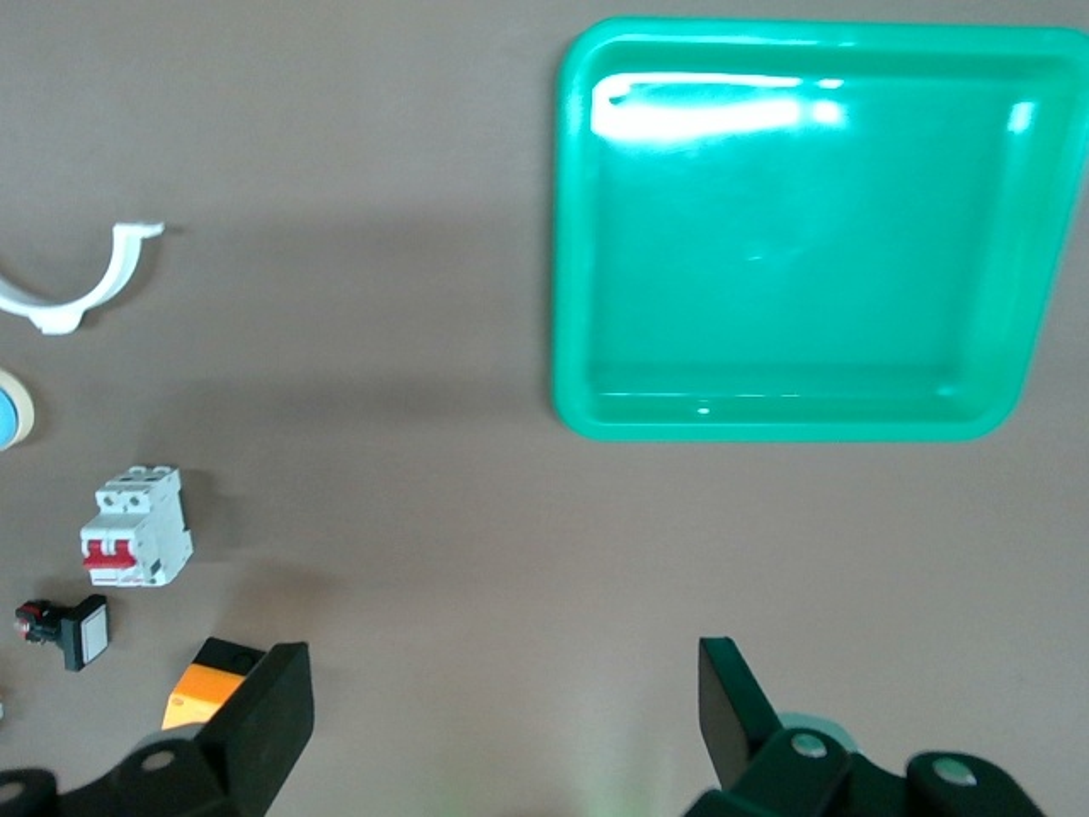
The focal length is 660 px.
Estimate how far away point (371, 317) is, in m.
0.457
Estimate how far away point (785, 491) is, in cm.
51.5
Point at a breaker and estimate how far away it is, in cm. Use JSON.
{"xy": [138, 543], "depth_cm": 44.1}
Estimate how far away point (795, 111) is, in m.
0.420
